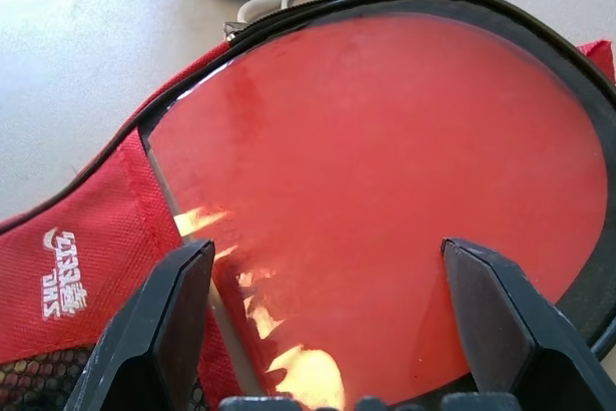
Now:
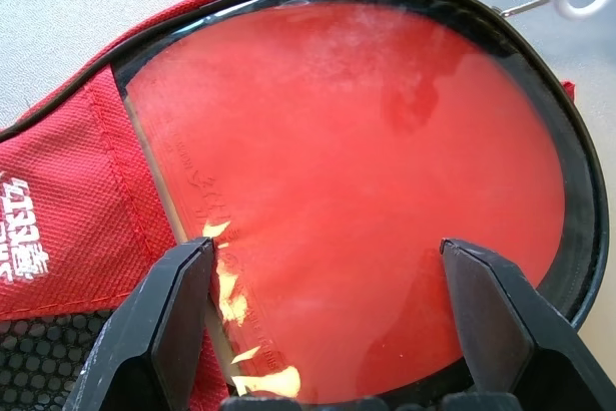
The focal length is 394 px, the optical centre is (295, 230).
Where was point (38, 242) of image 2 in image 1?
[79, 281]
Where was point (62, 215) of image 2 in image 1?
[98, 256]
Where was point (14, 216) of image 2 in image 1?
[63, 262]
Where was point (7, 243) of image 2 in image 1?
[57, 285]
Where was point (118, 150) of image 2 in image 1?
[142, 195]
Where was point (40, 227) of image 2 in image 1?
[81, 268]
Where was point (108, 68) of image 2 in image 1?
[135, 129]
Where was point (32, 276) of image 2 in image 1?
[74, 310]
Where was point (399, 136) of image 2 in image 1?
[405, 138]
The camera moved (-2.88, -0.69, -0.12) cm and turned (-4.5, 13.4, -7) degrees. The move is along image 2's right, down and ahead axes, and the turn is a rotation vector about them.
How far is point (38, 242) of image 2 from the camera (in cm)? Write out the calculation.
In image 1: (79, 281)
Lens distortion: small
With the camera's turn undone = (79, 281) rotated by (4.5, -13.4, 7) degrees = (-63, 218)
Shift in x = -63 - 38 = -101 px
Pixels from centre = -63 - 295 = -358 px
Depth = (focal length * move right - pixels from centre * move ahead) / shift = (394 * (-2.88) - (-358) * (-0.12)) / (-101) = (-1134.72 - 42.96) / (-101) = -1177.68 / (-101) = 11.7 cm
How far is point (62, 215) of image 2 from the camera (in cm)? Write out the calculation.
In image 1: (98, 256)
Lens distortion: small
With the camera's turn undone = (98, 256) rotated by (4.5, -13.4, 7) degrees = (-35, 192)
Shift in x = -35 - 62 = -97 px
Pixels from centre = -35 - 295 = -330 px
Depth = (focal length * move right - pixels from centre * move ahead) / shift = (394 * (-2.88) - (-330) * (-0.12)) / (-97) = (-1134.72 - 39.6) / (-97) = -1174.32 / (-97) = 12.1 cm
